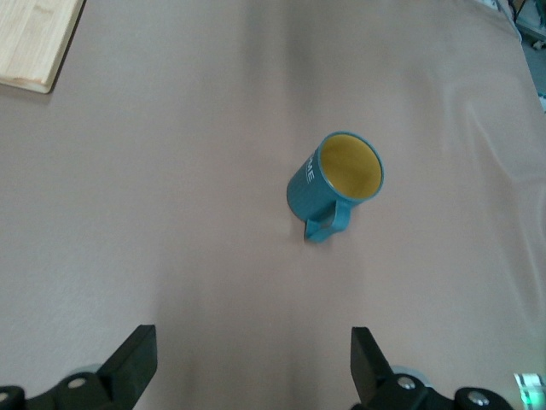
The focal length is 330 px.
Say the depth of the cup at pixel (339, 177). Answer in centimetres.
That's 41.4 centimetres.
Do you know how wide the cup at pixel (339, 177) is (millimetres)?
Best guess: 73 millimetres.
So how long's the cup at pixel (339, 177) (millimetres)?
119 millimetres or so.
